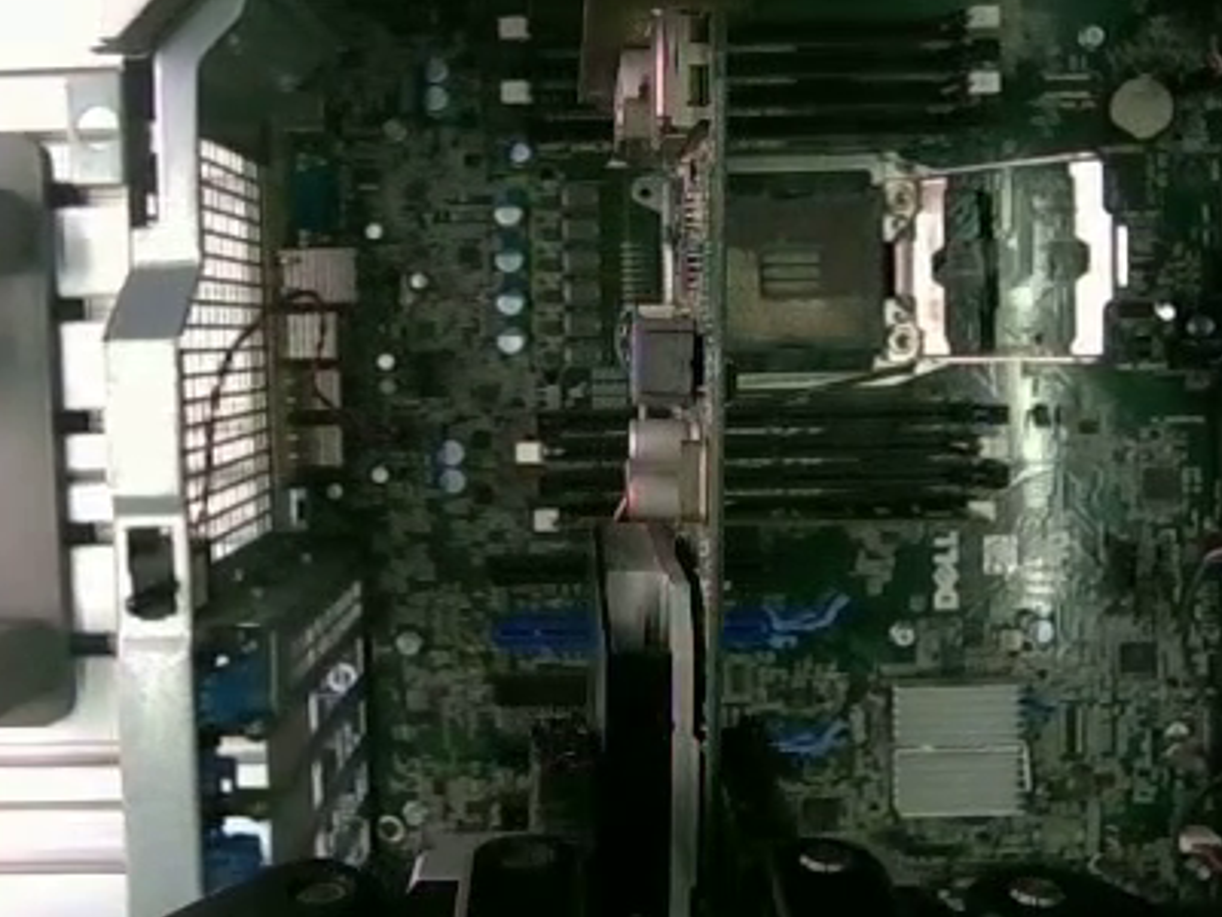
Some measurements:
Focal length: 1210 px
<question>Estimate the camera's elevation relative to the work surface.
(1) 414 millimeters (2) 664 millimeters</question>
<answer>(1)</answer>
